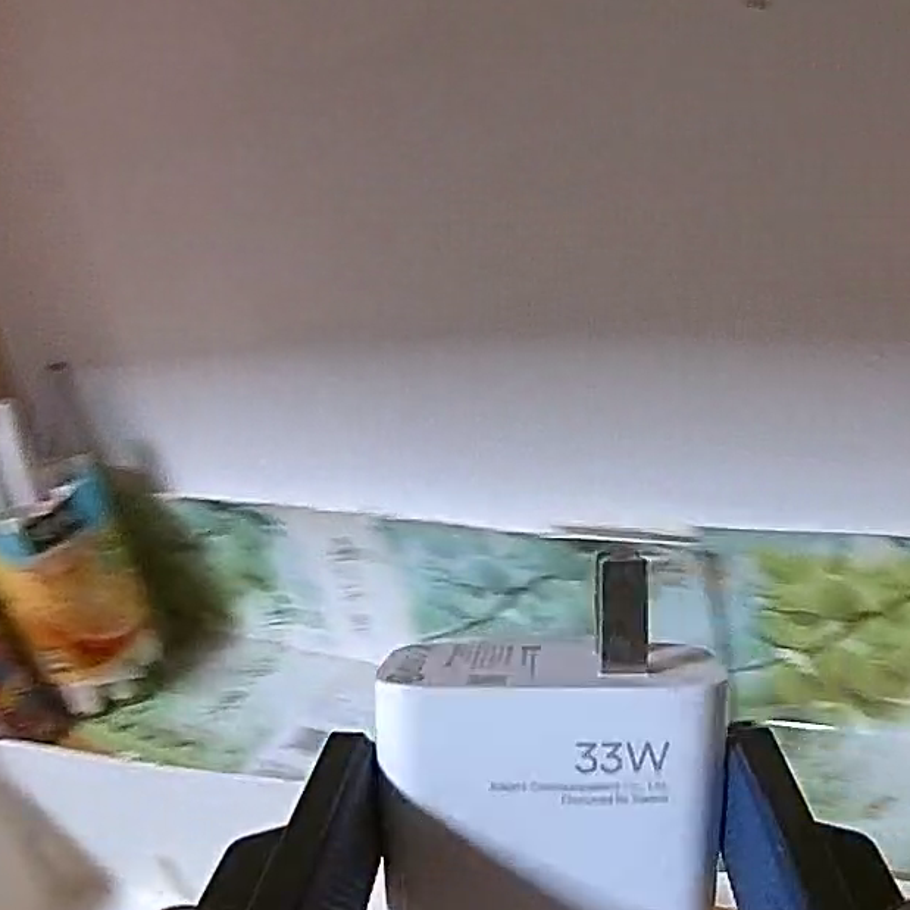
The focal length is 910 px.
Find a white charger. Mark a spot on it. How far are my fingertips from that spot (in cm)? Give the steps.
Where the fingertips would meet: at (561, 767), depth ≈ 12.9 cm
White charger: at (552, 776), depth ≈ 10.7 cm
Ahead = object depth - fingertip depth = 10.7 - 12.9 = -2.2 cm
Right of the fingertips ≈ -0.1 cm
Down from the fingertips ≈ -0.5 cm
Distance = √(ahead² + right² + down²) = √((-2.2)² + (-0.1)² + (-0.5)²) = 2.3 cm
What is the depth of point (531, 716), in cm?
10.6
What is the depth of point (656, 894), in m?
0.11
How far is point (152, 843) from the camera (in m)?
0.35
